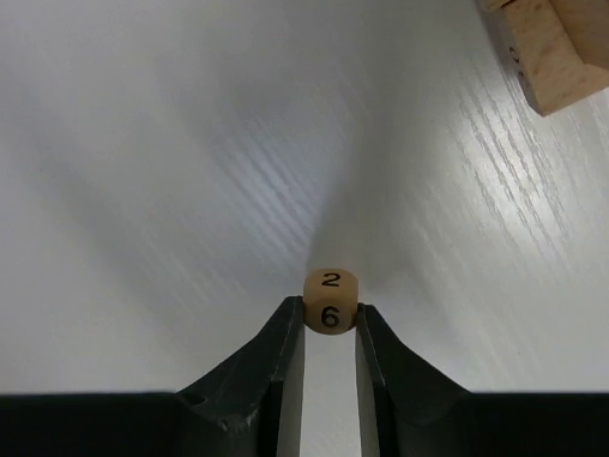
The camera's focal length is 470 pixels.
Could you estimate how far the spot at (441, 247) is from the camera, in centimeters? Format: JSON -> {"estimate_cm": 14.5}
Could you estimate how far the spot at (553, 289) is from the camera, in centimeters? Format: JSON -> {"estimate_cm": 14.4}
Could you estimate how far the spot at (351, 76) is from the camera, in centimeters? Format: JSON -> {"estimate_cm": 12.8}
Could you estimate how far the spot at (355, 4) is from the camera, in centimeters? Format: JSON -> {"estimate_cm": 12.1}
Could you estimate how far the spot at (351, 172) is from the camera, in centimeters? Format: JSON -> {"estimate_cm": 14.0}
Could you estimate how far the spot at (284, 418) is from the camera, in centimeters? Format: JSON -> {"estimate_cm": 7.5}
